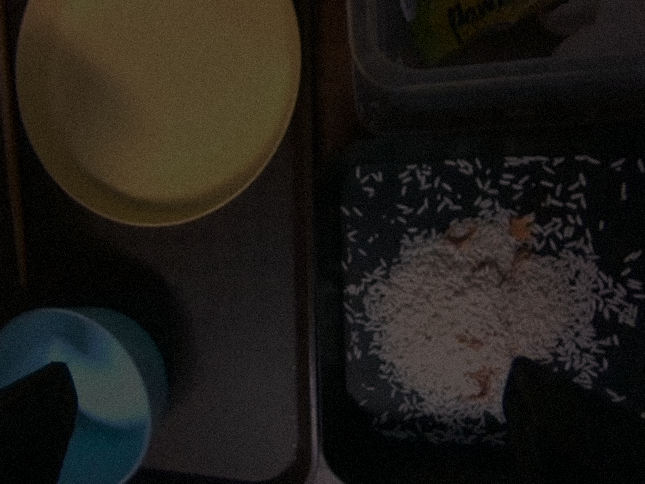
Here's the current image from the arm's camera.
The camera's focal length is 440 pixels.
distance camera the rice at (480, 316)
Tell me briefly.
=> Measured from the camera, the rice at (480, 316) is 25.6cm away.
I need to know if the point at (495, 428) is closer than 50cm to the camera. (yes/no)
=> yes
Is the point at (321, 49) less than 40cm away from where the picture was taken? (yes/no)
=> yes
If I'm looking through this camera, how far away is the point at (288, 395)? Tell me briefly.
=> The point at (288, 395) appears at a camera distance of 27.8cm.
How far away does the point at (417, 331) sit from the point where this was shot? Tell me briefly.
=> The depth of the point at (417, 331) is 26.2cm.
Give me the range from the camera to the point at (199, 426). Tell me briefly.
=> Seen from the camera, the point at (199, 426) lies at a depth of 29.0cm.
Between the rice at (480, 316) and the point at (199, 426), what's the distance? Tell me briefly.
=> The distance from the rice at (480, 316) to the point at (199, 426) is 19.5cm.
